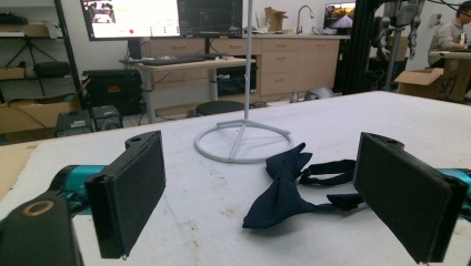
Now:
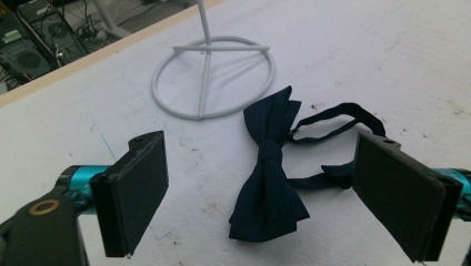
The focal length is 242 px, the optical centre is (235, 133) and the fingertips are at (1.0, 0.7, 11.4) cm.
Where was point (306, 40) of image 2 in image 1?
[318, 134]
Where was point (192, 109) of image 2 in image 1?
[224, 155]
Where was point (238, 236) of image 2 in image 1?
[250, 225]
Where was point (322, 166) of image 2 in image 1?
[328, 196]
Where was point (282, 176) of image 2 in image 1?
[293, 187]
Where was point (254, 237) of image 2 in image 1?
[264, 224]
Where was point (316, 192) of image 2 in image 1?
[322, 215]
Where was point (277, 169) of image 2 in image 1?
[289, 182]
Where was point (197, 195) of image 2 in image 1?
[218, 203]
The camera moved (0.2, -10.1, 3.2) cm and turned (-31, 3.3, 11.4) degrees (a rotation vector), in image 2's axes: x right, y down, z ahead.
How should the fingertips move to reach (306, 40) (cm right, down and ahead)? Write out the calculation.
In image 1: (318, 134)
Lens distortion: small
Without the rotation = (318, 134) rotated by (31, -3.3, -11.4) degrees = (300, -28)
Shift in y = -28 - 40 = -68 px
Pixels from centre = -28 - 133 = -161 px
Depth = (focal length × move down - pixels from centre × move ahead) / shift = (242 × (-10.1) - (-161) × 3.2) / (-68) = (-2444.2 - (-515.2)) / (-68) = -1929 / (-68) = 28.4 cm
Right of the camera = (x - centre x) × depth / focal length = (306 - 235) × 28.4 / 242 = 8.3 cm
Down from the camera = (y - centre y) × depth / focal length = (40 - 133) × 28.4 / 242 = -10.9 cm
From the fingertips = (right, down, depth) - fingertips = (8.3, -10.9, 28.4) - (1.0, 0.7, 11.4) = (7.3, -11.6, 17.0) cm
Would the fingertips close on that exact spot? no
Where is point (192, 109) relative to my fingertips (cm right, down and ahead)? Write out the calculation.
In image 1: (224, 155)
Lens distortion: small
Without the rotation = (224, 155) rotated by (31, -3.3, -11.4) degrees = (199, 20)
Shift in y = 20 - 109 = -89 px
Pixels from centre = 20 - 133 = -113 px
Depth = (focal length × move down - pixels from centre × move ahead) / shift = (242 × (-10.1) - (-113) × 3.2) / (-89) = (-2444.2 - (-361.6)) / (-89) = -2082.6 / (-89) = 23.4 cm
Right of the camera = (x - centre x) × depth / focal length = (192 - 235) × 23.4 / 242 = -4.2 cm
Down from the camera = (y - centre y) × depth / focal length = (109 - 133) × 23.4 / 242 = -2.3 cm
From the fingertips = (right, down, depth) - fingertips = (-4.2, -2.3, 23.4) - (1.0, 0.7, 11.4) = (-5.2, -3.0, 12.0) cm
Would the fingertips close on that exact spot? no
